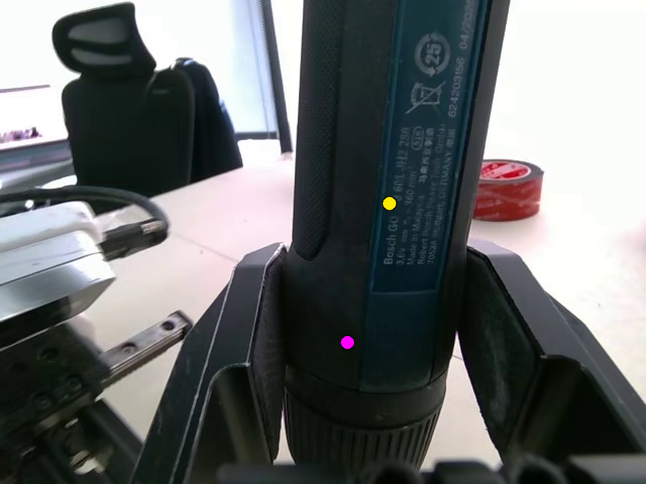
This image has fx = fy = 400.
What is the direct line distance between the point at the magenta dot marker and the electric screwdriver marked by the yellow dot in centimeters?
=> 2.7
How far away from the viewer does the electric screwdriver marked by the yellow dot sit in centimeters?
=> 6.5
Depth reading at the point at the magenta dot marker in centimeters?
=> 7.4
